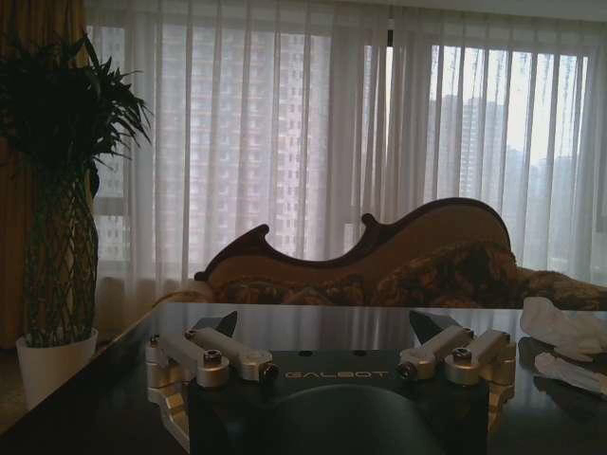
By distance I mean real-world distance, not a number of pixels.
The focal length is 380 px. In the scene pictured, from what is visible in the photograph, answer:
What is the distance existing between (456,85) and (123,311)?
274.7 cm

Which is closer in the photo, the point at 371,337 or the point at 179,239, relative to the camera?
the point at 371,337

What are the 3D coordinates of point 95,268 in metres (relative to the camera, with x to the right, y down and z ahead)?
(-1.035, 0.186, 1.844)

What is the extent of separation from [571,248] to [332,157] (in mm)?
1878

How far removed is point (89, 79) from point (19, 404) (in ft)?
5.103

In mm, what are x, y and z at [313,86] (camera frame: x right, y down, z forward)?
(59, -959, 2484)

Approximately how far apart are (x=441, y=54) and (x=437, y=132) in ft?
1.748

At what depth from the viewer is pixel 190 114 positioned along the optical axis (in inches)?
95.39

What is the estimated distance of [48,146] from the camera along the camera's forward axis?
1630 mm

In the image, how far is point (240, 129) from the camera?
8.063 feet

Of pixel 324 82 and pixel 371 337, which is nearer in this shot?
pixel 371 337

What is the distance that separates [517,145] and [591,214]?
76.5 cm

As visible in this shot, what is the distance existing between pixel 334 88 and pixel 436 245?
1273 mm

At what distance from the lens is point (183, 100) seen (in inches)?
95.26

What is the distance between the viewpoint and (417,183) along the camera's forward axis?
261.5 cm

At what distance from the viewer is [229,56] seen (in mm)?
2425

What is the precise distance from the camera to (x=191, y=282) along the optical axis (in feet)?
5.972

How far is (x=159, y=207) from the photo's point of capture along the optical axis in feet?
8.029

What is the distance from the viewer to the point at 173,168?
2.439 metres

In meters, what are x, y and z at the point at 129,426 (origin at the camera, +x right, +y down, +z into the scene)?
(-0.143, 0.160, 0.304)

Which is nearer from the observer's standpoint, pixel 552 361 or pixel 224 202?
pixel 552 361
